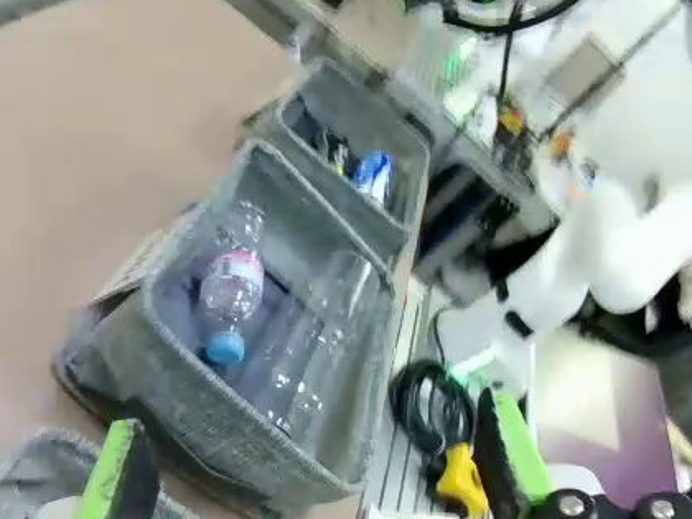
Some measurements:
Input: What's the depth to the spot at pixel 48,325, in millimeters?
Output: Approx. 416 millimeters
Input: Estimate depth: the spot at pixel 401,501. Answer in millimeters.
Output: Approx. 750 millimeters
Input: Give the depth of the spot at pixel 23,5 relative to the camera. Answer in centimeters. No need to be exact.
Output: Approx. 167 centimeters
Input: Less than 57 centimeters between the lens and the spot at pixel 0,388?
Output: Yes
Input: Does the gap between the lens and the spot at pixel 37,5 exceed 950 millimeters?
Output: Yes
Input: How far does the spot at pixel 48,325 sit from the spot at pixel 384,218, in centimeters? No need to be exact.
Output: Approx. 40 centimeters
